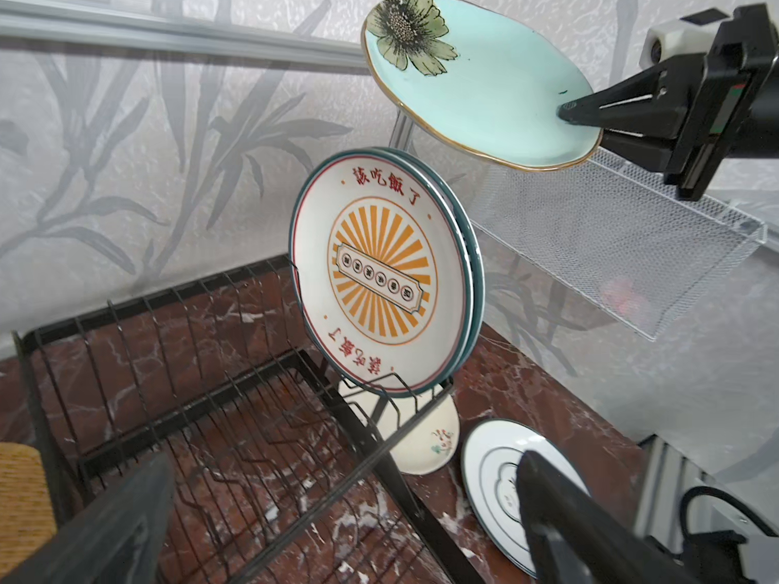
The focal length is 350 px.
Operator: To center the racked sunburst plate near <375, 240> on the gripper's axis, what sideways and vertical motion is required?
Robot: right: 2.7cm, down: 2.3cm
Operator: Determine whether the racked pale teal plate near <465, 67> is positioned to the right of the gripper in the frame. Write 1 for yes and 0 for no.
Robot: 1
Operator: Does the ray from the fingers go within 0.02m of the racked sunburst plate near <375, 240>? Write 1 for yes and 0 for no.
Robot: 0
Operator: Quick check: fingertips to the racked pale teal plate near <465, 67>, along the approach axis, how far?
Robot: 27.3cm
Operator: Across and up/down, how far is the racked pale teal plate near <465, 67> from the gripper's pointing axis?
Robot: right: 10.2cm, up: 10.3cm
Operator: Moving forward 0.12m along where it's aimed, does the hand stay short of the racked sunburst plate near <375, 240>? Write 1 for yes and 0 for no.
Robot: 1
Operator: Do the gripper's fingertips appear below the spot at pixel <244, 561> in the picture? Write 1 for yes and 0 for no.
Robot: 0
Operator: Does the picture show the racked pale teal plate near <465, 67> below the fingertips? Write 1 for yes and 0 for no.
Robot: 0
